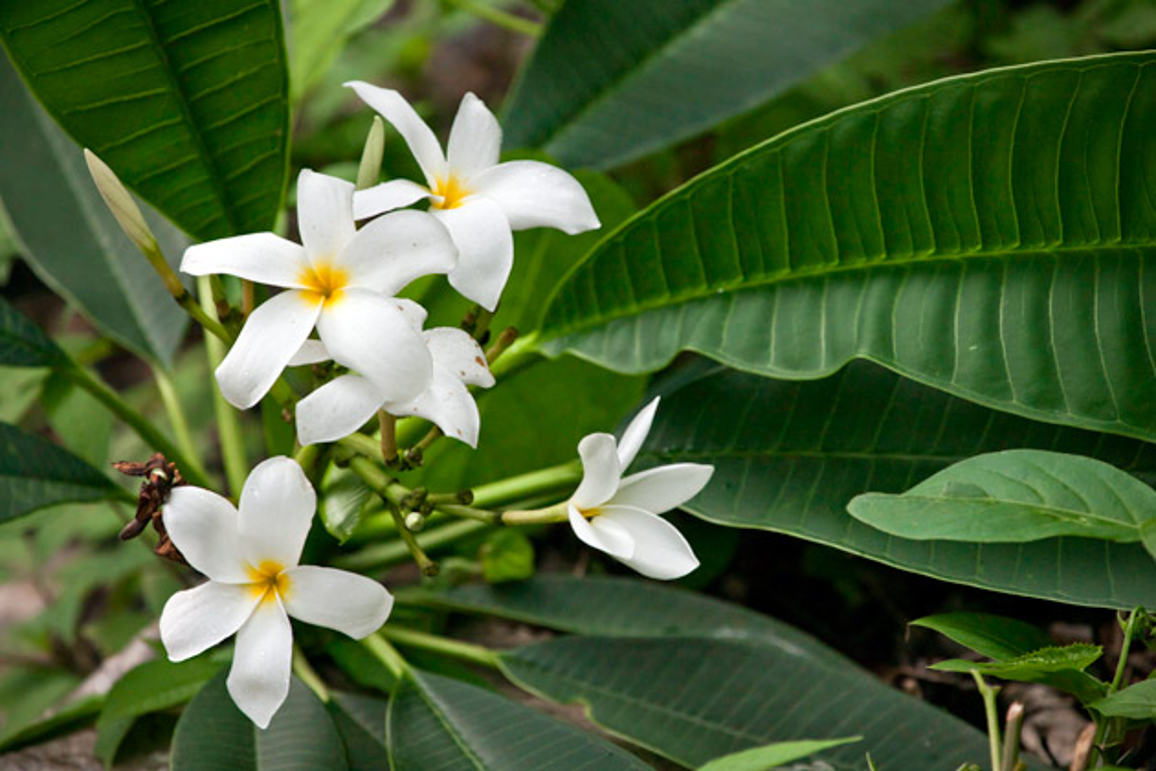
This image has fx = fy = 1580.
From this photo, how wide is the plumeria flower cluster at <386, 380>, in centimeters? 14.2
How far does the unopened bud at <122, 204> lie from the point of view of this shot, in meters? 0.380
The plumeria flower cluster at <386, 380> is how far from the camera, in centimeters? 34.3
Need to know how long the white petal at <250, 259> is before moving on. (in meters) 0.028
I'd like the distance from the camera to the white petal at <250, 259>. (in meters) 0.353
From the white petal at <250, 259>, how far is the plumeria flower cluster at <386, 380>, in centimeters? 4.3
